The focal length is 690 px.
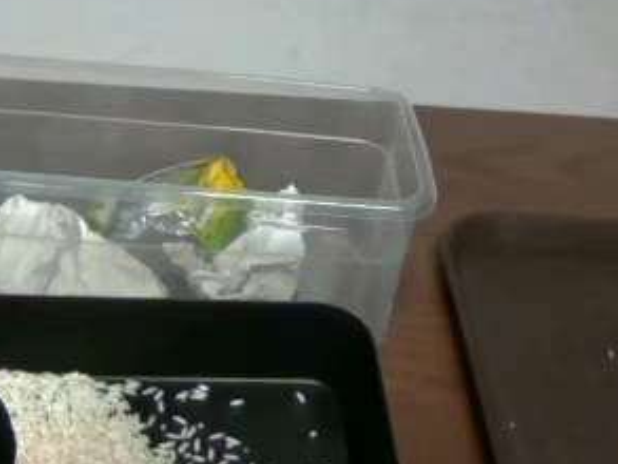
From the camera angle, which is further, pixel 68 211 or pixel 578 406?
pixel 578 406

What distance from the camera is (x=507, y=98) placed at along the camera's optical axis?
627mm

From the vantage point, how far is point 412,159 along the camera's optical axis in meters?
0.342

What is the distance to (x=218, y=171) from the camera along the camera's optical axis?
1.311ft

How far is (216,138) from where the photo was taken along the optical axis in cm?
42.8

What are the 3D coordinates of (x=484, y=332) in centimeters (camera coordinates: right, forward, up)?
(9.6, 38.1, -5.5)

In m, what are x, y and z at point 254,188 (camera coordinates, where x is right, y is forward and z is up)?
(-0.035, 0.443, 0.028)

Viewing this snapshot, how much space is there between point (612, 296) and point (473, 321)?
0.319ft

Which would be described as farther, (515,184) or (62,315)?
(515,184)

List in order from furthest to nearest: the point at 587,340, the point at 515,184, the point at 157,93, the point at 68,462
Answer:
1. the point at 515,184
2. the point at 157,93
3. the point at 587,340
4. the point at 68,462

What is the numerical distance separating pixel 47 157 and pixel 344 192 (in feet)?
0.633

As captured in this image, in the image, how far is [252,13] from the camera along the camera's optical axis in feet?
1.889

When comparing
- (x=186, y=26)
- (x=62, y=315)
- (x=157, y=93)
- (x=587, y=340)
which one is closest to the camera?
(x=62, y=315)

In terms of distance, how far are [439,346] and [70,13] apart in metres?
0.417

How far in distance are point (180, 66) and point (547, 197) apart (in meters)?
0.330

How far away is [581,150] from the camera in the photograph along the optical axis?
0.581 meters

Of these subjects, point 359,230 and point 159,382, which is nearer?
point 359,230

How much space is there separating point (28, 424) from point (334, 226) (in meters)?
0.157

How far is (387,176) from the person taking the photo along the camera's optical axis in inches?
15.62

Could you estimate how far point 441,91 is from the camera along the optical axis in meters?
0.623

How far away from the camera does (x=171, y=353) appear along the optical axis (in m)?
0.330

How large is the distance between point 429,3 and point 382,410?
1.326ft

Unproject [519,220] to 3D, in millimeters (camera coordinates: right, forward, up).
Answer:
(142, 460, 8)
